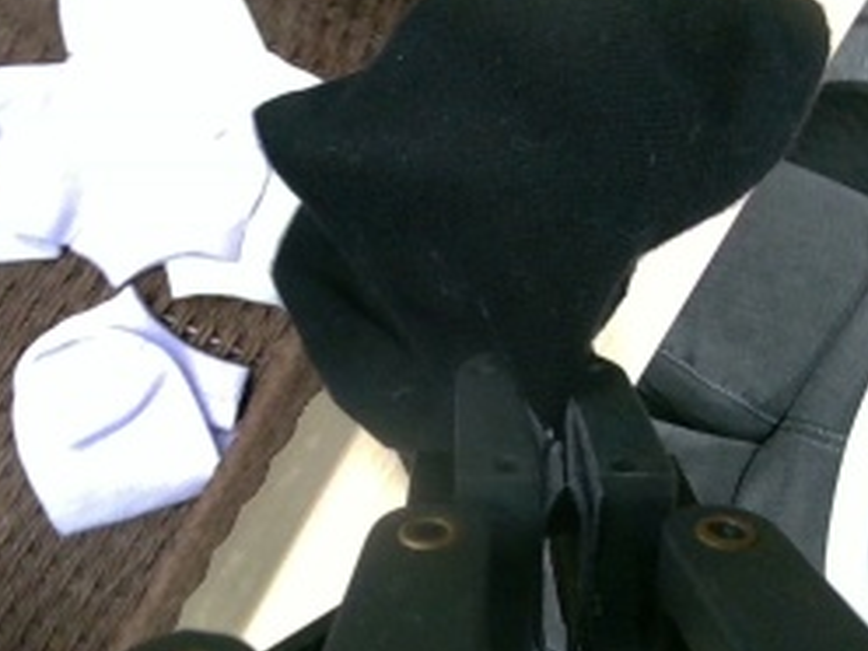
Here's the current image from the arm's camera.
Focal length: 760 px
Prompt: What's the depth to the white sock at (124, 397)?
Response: Around 33 cm.

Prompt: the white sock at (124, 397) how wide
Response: Around 10 cm.

